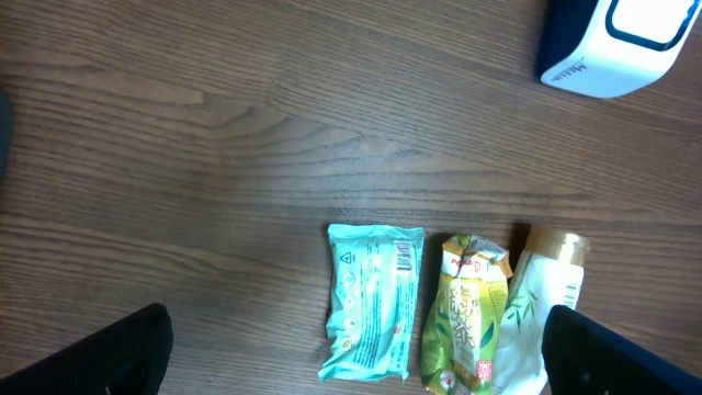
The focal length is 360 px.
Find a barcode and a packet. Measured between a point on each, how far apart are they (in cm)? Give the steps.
Barcode: pixel (403, 247), depth ≈ 29.5 cm
Packet: pixel (376, 250), depth ≈ 28.9 cm
Offset across the image ≈ 2.2 cm
Depth offset = 29.5 - 28.9 = 0.6 cm
Total distance = √(offset across the image² + depth offset²) = √(2.2² + 0.6²) = 2.3 cm
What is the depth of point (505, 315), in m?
0.294
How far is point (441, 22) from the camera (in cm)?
31.7
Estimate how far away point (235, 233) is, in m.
0.290
